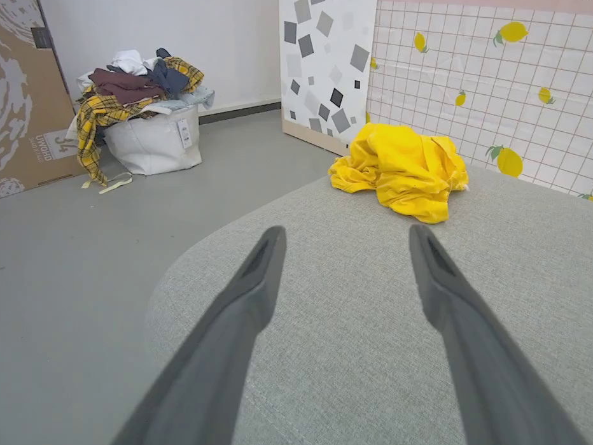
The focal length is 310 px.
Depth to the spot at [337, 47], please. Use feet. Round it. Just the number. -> 4
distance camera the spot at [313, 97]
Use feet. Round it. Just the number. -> 5
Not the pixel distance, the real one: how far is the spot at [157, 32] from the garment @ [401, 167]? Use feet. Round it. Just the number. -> 5
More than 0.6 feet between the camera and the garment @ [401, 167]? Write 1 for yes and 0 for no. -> 1
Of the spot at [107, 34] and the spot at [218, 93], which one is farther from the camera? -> spot at [218, 93]
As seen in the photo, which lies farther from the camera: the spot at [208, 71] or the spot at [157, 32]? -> spot at [208, 71]
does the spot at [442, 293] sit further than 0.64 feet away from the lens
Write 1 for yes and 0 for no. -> 0
